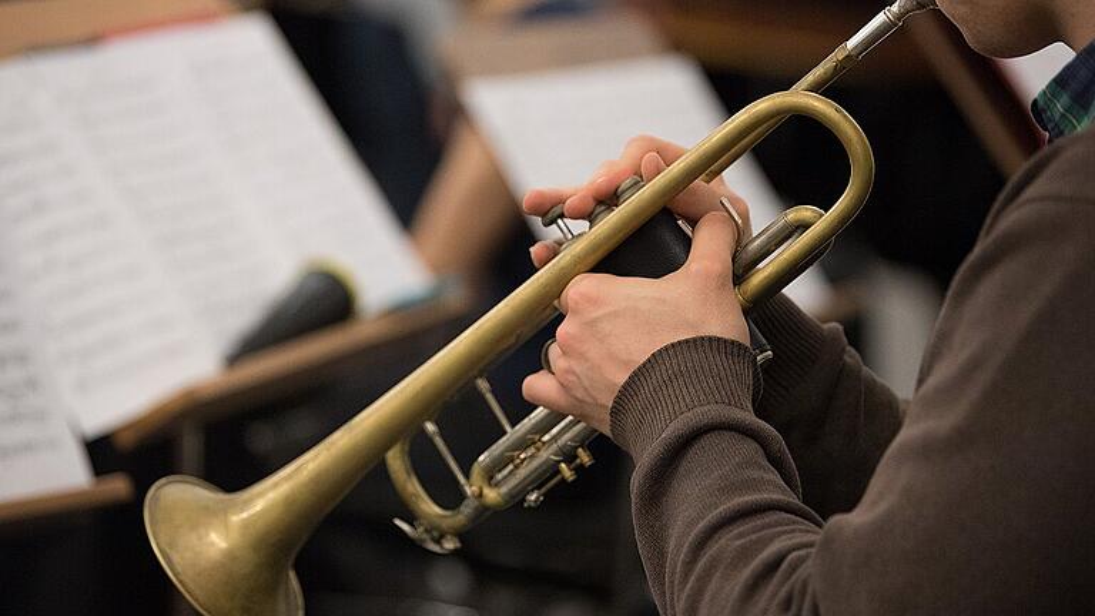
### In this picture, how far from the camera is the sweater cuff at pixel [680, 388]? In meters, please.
1.27

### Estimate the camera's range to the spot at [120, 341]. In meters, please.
1.84

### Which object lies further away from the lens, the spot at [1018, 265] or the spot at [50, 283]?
spot at [50, 283]

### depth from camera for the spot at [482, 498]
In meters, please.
1.49

